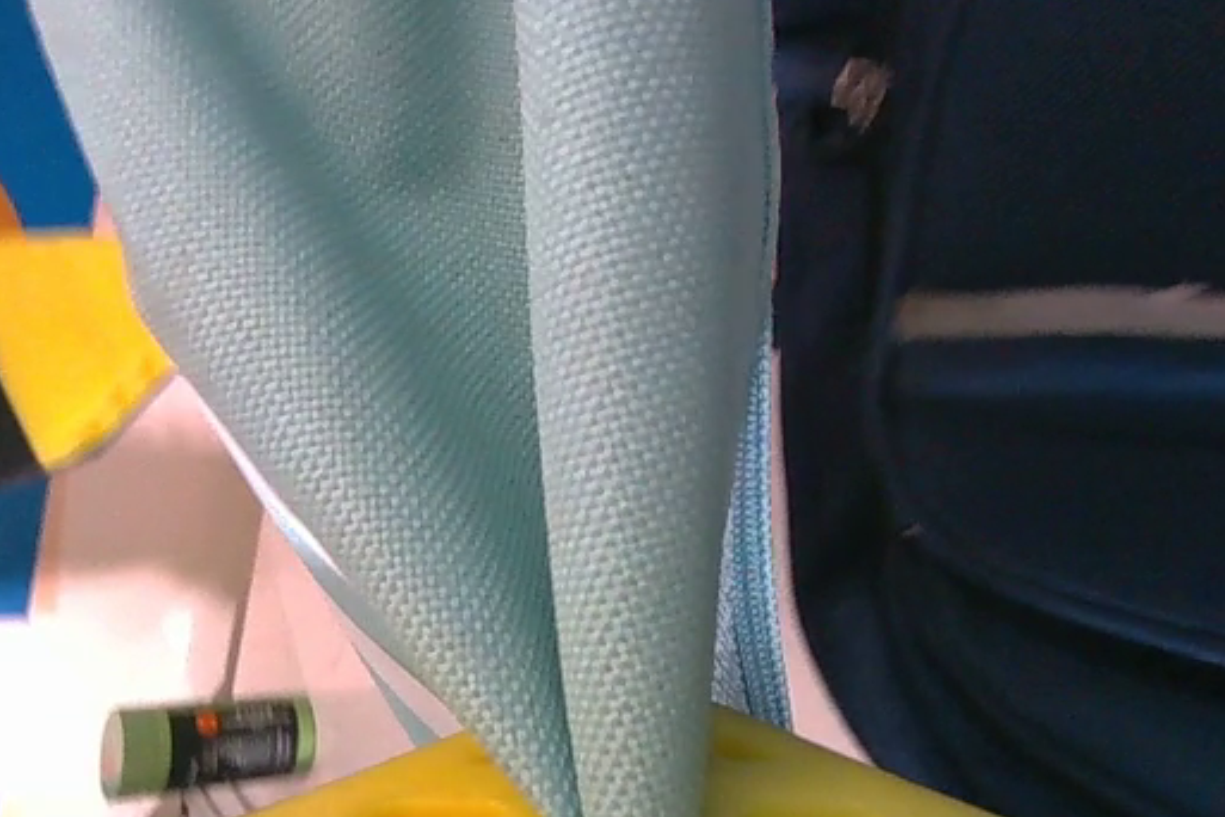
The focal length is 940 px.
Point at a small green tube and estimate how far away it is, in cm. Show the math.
Position in the image: (208, 744)
Edge pixels: (204, 703), (211, 784)
Size in pixels = √((211 - 204)² + (784 - 703)²) = 81 px
Actual size ≈ 4.5 cm
Depth = focal length · actual size / size in pixels = 940 · 4.5 / 81 = 52.2 cm
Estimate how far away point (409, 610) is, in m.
0.067
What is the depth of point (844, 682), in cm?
20.4
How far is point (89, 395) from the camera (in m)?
0.219
